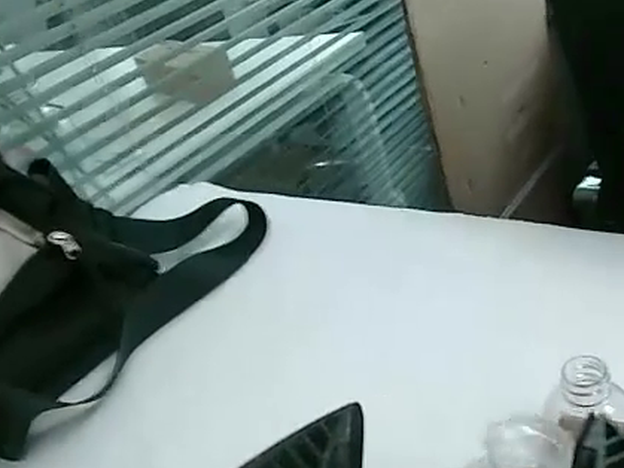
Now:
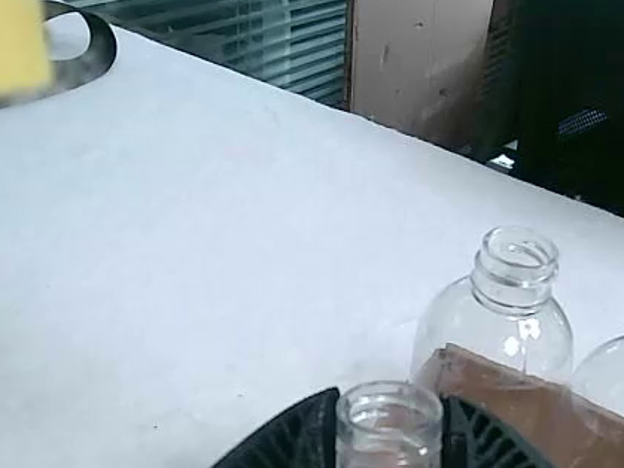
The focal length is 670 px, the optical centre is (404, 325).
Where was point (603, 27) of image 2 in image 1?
out of view
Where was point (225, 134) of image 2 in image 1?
[363, 265]
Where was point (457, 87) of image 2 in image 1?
[535, 96]
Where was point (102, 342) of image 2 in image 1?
hidden
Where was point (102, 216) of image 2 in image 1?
[305, 366]
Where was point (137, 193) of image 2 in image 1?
[321, 339]
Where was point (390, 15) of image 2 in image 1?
[455, 68]
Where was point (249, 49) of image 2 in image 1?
[347, 144]
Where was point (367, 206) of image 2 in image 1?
[484, 293]
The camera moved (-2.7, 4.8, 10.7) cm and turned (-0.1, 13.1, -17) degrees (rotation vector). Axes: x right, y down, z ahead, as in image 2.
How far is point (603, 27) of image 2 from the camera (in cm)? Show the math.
Same point in image 1: out of view, so can't triangulate
Depth by eye ≈ 48.4 cm
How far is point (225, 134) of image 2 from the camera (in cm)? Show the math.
Same point in image 1: (363, 265)
Lens distortion: small
With the camera's turn undone = (363, 265) rotated by (0.1, -13.1, 17) degrees = (227, 229)
Shift in y = 229 − 134 = 95 px
Pixels from centre = 229 − 325 = -96 px
Depth = (focal length × move down − pixels from centre × move ahead) ÷ shift = (670 × 4.8 − (-96) × 10.7) ÷ 95 = (3216 − (-1027.2)) ÷ 95 = 4243.2 ÷ 95 = 44.7 cm
